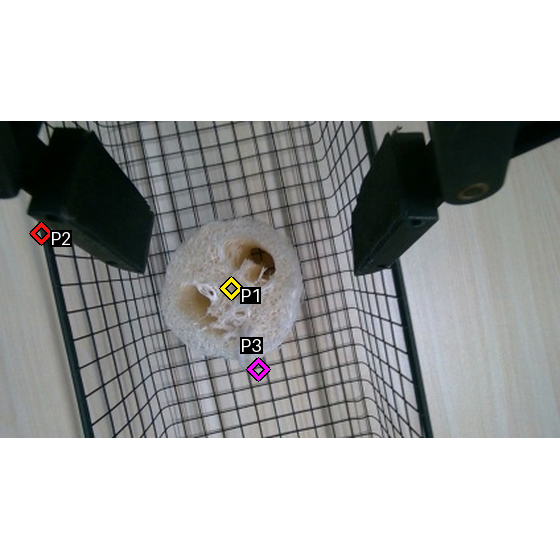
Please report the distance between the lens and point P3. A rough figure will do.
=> Roughly 202 millimeters from the viewpoint.
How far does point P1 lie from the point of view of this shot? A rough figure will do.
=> It's roughly 120 millimeters from the lens.
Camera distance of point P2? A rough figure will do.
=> I'd say 124 millimeters.
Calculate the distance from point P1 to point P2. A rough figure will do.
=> Somewhere around 87 millimeters.
